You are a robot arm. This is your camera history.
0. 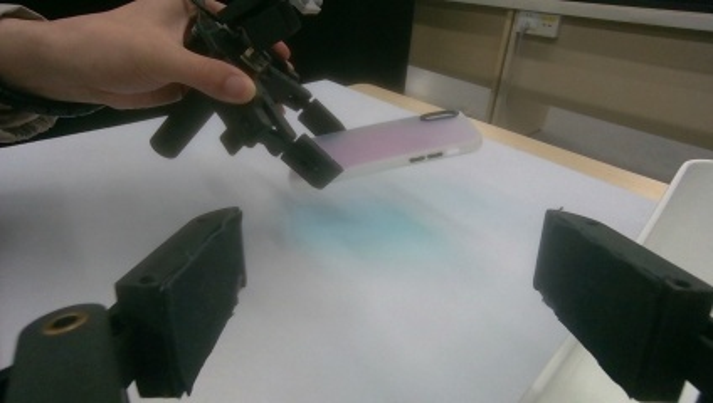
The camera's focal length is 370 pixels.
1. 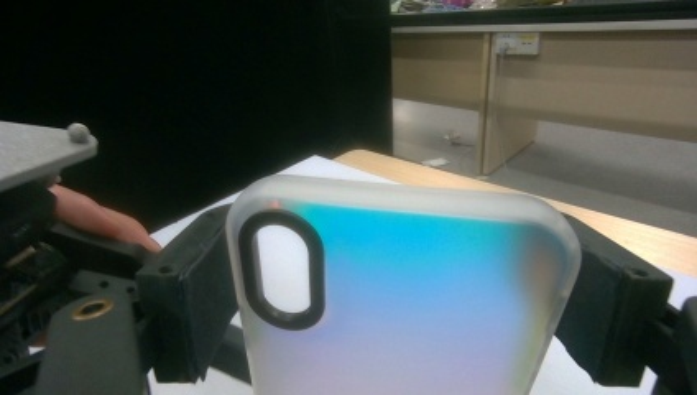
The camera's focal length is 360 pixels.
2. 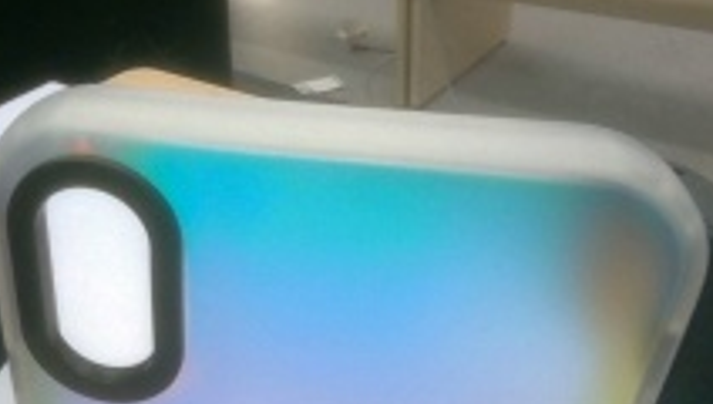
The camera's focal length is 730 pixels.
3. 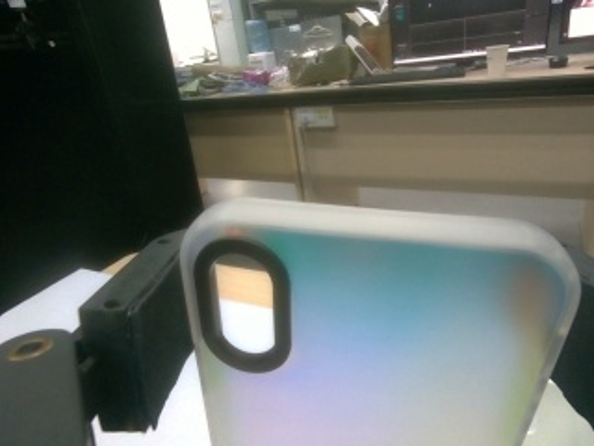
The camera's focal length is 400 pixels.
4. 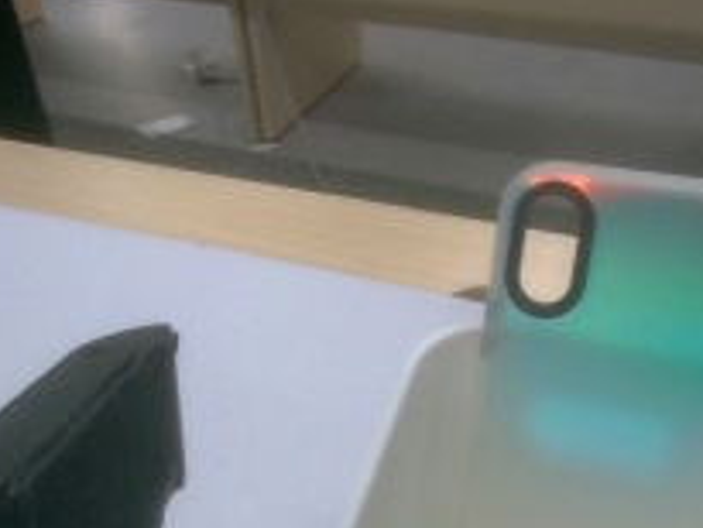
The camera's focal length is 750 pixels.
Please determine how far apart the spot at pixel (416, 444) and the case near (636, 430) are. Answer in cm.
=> About 5.4 centimetres.
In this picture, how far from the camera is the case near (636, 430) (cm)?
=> About 17.2 centimetres.
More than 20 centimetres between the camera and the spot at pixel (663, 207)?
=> Nope.
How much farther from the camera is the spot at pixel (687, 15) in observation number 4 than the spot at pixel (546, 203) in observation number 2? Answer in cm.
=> 131.5 centimetres.
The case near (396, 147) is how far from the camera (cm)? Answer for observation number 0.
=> About 27.5 centimetres.
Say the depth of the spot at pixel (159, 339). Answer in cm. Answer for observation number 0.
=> About 6.3 centimetres.
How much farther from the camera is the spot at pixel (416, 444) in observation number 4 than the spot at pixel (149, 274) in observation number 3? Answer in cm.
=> 10.7 centimetres.
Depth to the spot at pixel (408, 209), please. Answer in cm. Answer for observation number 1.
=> About 6.6 centimetres.
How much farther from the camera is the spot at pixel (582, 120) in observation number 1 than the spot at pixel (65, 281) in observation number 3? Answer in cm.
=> 79.4 centimetres.
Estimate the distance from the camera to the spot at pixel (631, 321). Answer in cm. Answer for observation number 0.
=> About 6.8 centimetres.
